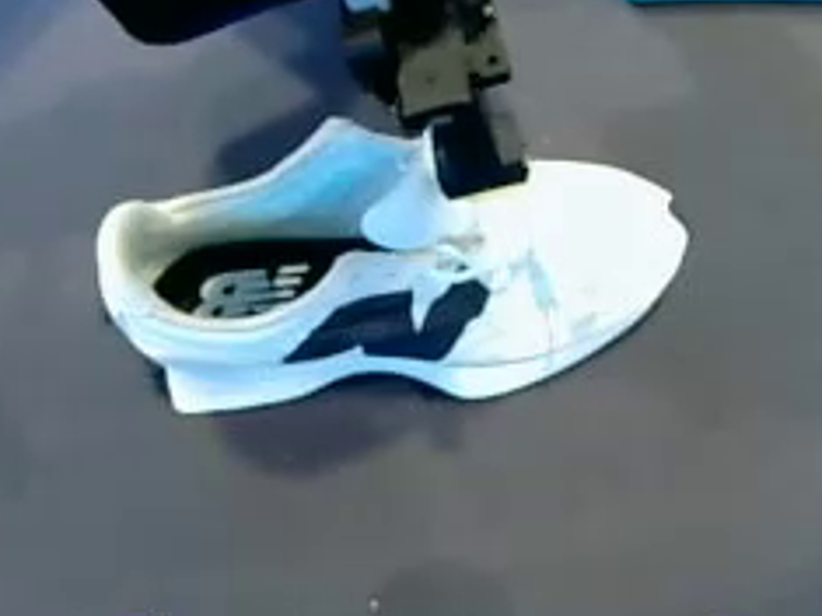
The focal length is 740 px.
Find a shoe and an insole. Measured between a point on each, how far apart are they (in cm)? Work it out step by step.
Shoe: at (561, 281), depth: about 33.2 cm
Insole: at (229, 281), depth: about 35.9 cm
Difference in the image plane: about 16.2 cm
Depth difference = 35.9 - 33.2 = 2.7 cm
Straight-line distance = sqrt(difference in the image plane^2 + depth difference^2) = sqrt(16.2^2 + 2.7^2) = 16.4 cm
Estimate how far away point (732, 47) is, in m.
0.47
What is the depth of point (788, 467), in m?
0.37
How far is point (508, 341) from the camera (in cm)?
35.5
